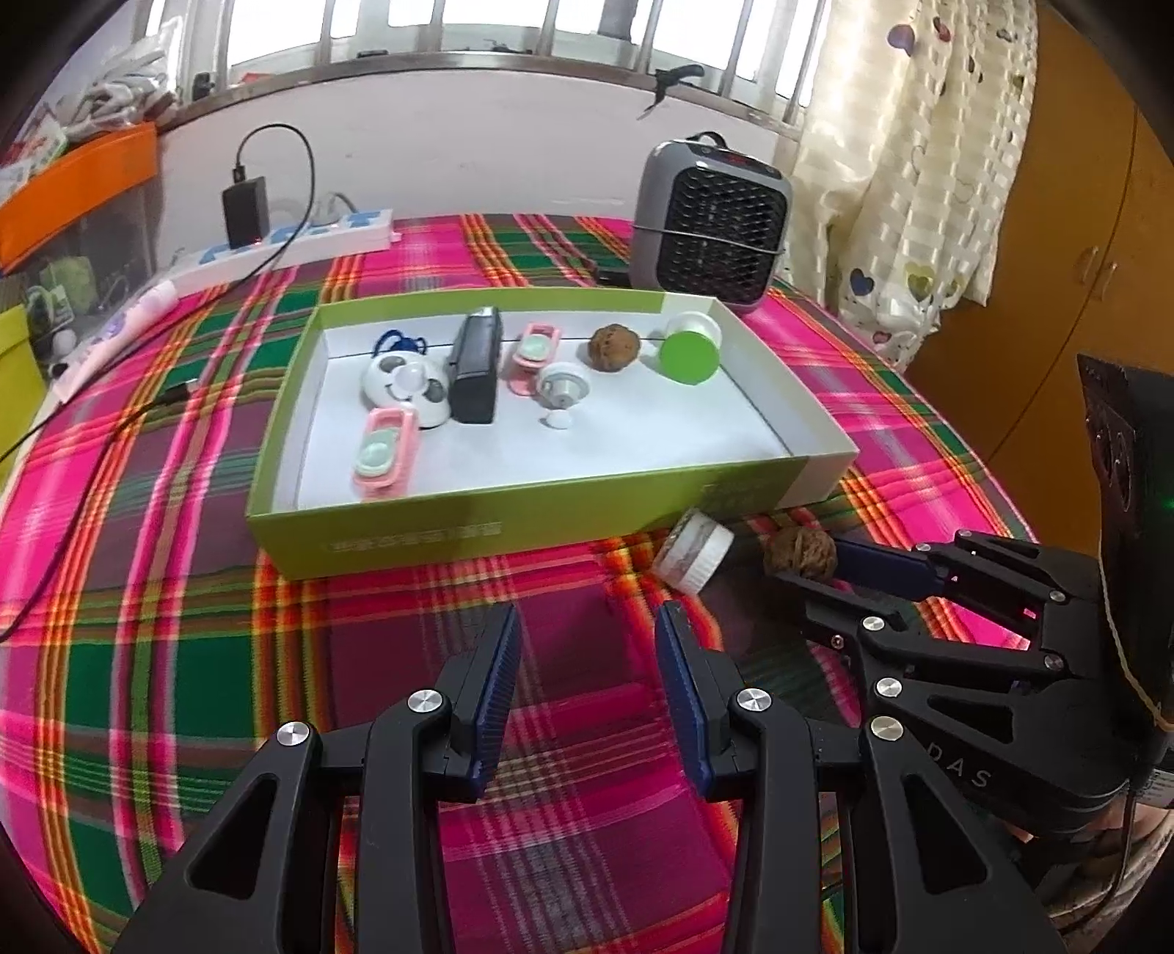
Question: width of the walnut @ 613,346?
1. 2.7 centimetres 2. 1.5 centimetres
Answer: 1.

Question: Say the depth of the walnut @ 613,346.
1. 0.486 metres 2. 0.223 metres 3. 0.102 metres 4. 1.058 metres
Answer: 2.

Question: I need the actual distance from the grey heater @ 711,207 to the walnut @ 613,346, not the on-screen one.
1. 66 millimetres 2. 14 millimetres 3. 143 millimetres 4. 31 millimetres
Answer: 3.

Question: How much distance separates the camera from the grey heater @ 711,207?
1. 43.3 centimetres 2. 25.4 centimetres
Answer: 2.

